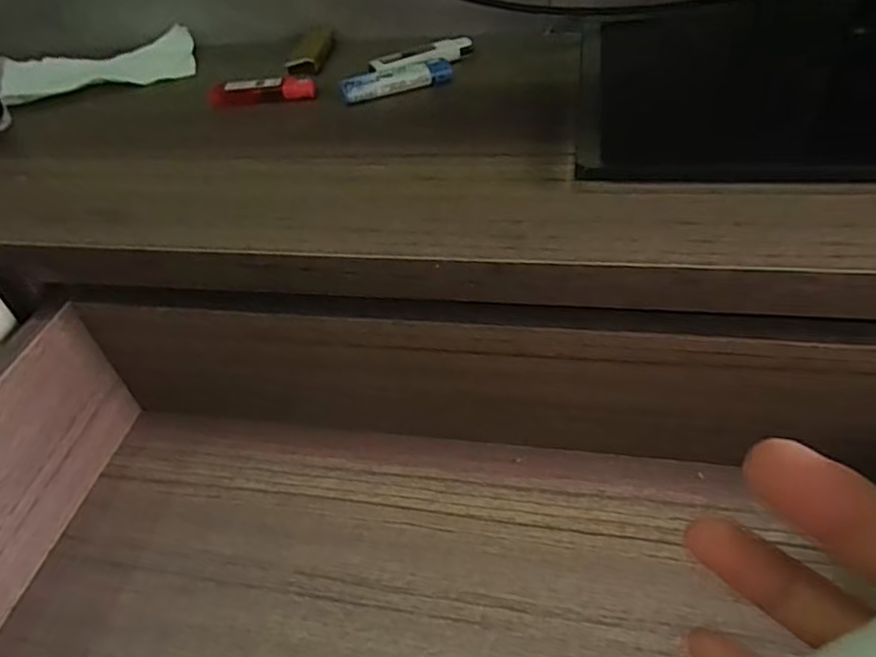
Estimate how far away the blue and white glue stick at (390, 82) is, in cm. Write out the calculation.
Edges: (341, 94), (453, 68)
True span across the view ≈ 8.3 cm
Apparent span = sqrt((453 - 341)^2 + (94 - 68)^2) = 115 px
Focal length ≈ 630 px
Distance = focal length * true span / apparent span = 630 * 8.3 / 115 = 45.5 cm
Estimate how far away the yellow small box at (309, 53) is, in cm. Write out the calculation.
Edges: (327, 26), (297, 74)
True span across the view ≈ 4.6 cm
Apparent span = sqrt((327 - 297)^2 + (74 - 26)^2) = 57 px
Distance = focal length * true span / apparent span = 630 * 4.6 / 57 = 50.8 cm
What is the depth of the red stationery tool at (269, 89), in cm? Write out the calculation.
Edges: (209, 94), (316, 87)
True span across the view ≈ 7.9 cm
Apparent span = sqrt((316 - 209)^2 + (94 - 87)^2) = 107 px
Distance = focal length * true span / apparent span = 630 * 7.9 / 107 = 46.5 cm
